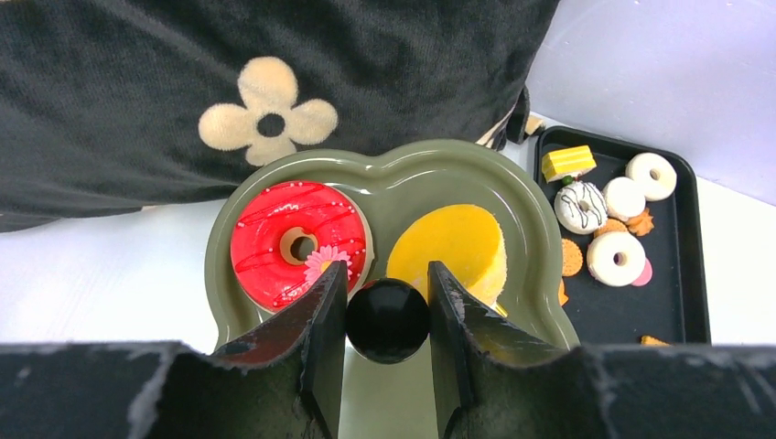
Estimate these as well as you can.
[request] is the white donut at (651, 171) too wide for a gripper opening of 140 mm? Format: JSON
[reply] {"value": false}
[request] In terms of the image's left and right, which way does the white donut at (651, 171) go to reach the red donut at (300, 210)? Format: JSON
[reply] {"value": "left"}
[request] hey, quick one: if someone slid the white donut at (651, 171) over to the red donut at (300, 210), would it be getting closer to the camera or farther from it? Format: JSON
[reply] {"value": "closer"}
